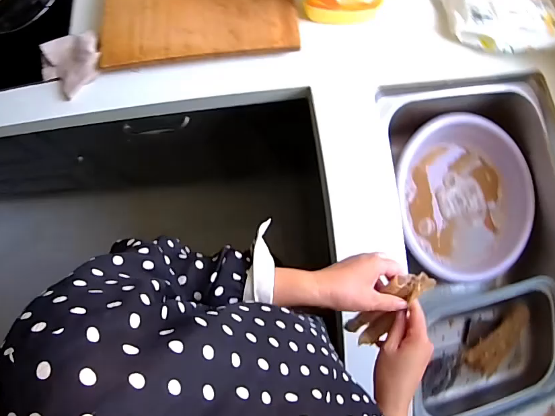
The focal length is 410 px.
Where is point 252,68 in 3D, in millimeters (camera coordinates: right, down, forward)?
(-37, -227, 646)

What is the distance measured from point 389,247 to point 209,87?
1.292 ft

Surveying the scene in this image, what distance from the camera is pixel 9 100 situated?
25.56 inches

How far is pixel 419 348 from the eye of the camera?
1.380ft

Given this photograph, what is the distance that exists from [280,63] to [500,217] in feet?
1.87

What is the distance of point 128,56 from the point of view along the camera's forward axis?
0.63 meters

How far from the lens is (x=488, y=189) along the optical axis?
0.82m

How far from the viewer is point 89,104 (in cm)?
65.0

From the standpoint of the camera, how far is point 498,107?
0.76 metres

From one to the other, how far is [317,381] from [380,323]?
21.5cm

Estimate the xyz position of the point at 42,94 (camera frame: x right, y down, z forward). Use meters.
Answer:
(-0.428, -0.204, 0.649)

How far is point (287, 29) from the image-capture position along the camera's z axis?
63.9 cm

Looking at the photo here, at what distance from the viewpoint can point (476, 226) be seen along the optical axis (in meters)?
0.81

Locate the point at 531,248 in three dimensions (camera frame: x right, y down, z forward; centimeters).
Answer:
(54.9, 10.5, 76.1)

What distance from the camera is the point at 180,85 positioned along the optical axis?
64.5cm

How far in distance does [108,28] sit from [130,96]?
0.454ft
